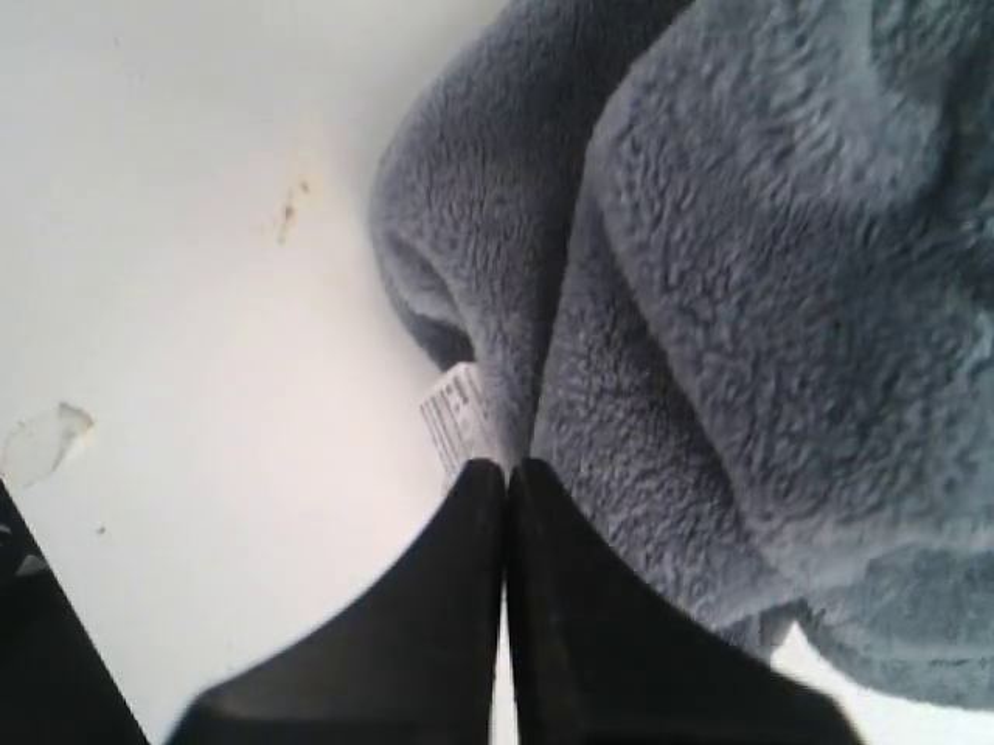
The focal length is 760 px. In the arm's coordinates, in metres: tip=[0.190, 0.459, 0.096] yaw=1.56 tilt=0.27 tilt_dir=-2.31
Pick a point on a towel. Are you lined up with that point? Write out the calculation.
Towel: at (746, 280)
Where the gripper would land: (544, 458)
Gap right in the image ≈ 0.035 m
Gap up in the image ≈ 0.043 m
Image right, in the arm's axes = (cos(yaw), sin(yaw)) = (cos(1.56), sin(1.56)) = (0.011, 1.000)
Image up, in the arm's axes = (-sin(yaw), cos(yaw)) = (-1.000, 0.011)
Move = gap right × image right + gap up × image up = 0.035 × (0.011, 1.000) + 0.043 × (-1.000, 0.011) = (-0.043, 0.035) m
Target = tip + move = (0.190, 0.459) + (-0.043, 0.035) = (0.147, 0.494) m
Length of the move = √((-0.043)² + 0.035²) = 0.055 m
Lined up (within 0.02 m)? 0.055 ≥ 0.02, so no
